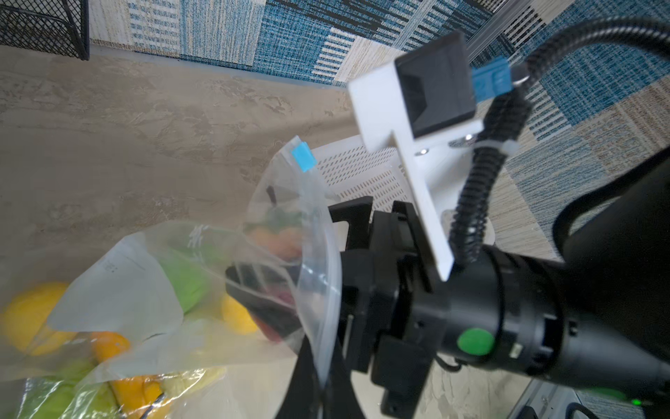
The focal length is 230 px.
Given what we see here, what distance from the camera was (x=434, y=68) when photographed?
8.8 centimetres

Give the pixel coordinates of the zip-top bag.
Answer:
(119, 287)

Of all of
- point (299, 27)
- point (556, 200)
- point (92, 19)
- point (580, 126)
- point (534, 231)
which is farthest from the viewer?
point (534, 231)

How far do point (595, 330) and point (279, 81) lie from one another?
53.6 centimetres

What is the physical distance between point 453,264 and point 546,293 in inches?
1.63

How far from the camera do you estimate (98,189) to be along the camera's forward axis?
281 mm

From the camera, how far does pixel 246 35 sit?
17.28 inches

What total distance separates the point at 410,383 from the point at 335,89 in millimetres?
587

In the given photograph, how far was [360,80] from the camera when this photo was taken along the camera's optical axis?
0.306 ft

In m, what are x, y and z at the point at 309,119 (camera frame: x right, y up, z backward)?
(-0.028, 0.162, -0.494)

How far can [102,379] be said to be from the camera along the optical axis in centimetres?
19.7

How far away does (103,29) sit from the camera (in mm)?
354

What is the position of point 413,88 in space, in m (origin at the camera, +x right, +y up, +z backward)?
(0.035, 0.041, -0.091)

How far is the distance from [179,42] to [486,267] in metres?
0.526

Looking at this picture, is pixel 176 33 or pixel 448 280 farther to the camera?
pixel 176 33

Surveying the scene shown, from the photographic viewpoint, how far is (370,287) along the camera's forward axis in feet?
0.293

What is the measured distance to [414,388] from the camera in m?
0.096
